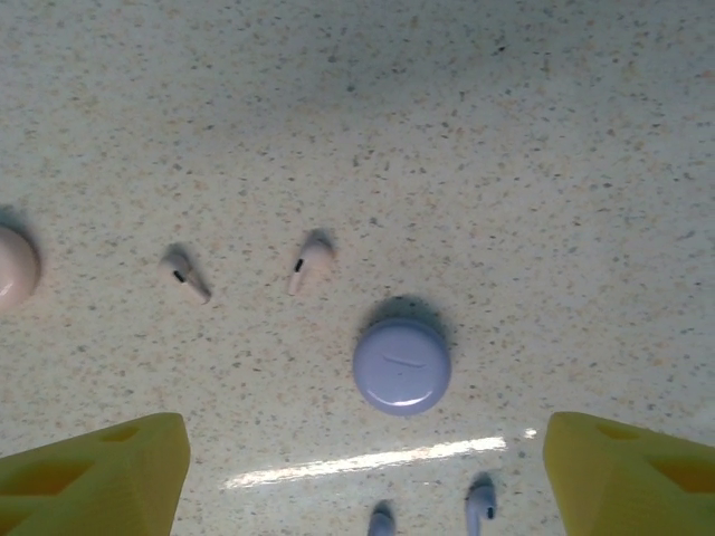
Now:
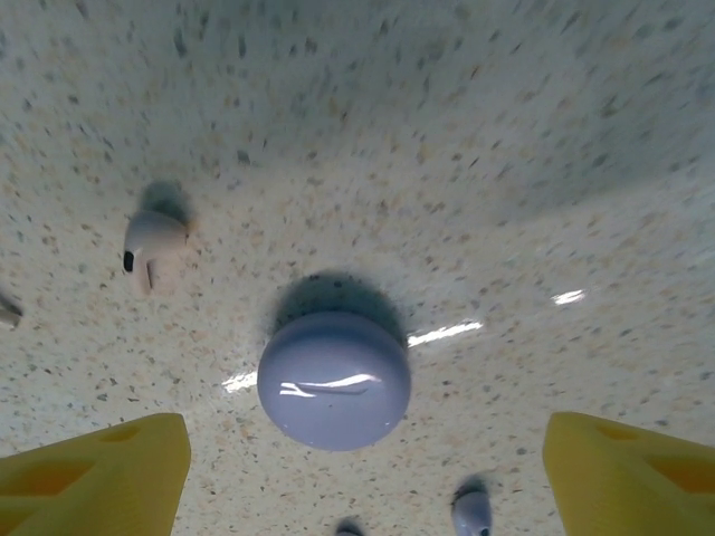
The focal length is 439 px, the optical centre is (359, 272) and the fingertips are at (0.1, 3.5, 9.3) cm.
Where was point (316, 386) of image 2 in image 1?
[393, 358]
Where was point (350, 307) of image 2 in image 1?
[418, 318]
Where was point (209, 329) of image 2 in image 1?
[324, 324]
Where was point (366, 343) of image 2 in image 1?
[429, 336]
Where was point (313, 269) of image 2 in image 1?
[399, 292]
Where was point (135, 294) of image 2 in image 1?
[285, 293]
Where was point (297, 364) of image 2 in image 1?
[384, 342]
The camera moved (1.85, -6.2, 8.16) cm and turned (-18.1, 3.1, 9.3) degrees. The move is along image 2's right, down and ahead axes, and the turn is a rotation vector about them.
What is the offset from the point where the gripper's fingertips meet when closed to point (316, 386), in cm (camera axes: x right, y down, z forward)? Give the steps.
In image 1: (393, 358)
Lens distortion: small
With the camera's turn undone = (393, 358) rotated by (18.1, -3.1, -9.3) degrees = (371, 214)
Disparity in y = 214 - 386 = -172 px
Pixels from centre = 214 - 272 = -58 px
Depth = (focal length * move down - pixels from centre * move ahead) / disparity = (439 * (-6.2) - (-58) * 8.16) / (-172) = (-2721.8 - (-473.28)) / (-172) = -2248.52 / (-172) = 13.1 cm
Right of the camera = (x - centre x) * depth / focal length = (316 - 359) * 13.1 / 439 = -1.3 cm
Down from the camera = (y - centre y) * depth / focal length = (386 - 272) * 13.1 / 439 = 3.4 cm
Offset = (right, down, depth) - fingertips = (-1.3, 3.4, 13.1) - (0.1, 3.5, 9.3) = (-1.4, -0.1, 3.8) cm
Between the fingers? no
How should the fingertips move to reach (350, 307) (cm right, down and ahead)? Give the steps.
In image 1: (418, 318)
Lens distortion: small
With the camera's turn undone = (418, 318) rotated by (18.1, -3.1, -9.3) degrees = (390, 170)
Disparity in y = 170 - 307 = -137 px
Pixels from centre = 170 - 272 = -102 px
Depth = (focal length * move down - pixels from centre * move ahead) / disparity = (439 * (-6.2) - (-102) * 8.16) / (-137) = (-2721.8 - (-832.32)) / (-137) = -1889.48 / (-137) = 13.8 cm
Right of the camera = (x - centre x) * depth / focal length = (350 - 359) * 13.8 / 439 = -0.3 cm
Down from the camera = (y - centre y) * depth / focal length = (307 - 272) * 13.8 / 439 = 1.1 cm
Offset = (right, down, depth) - fingertips = (-0.3, 1.1, 13.8) - (0.1, 3.5, 9.3) = (-0.4, -2.4, 4.5) cm
Between the fingers? no
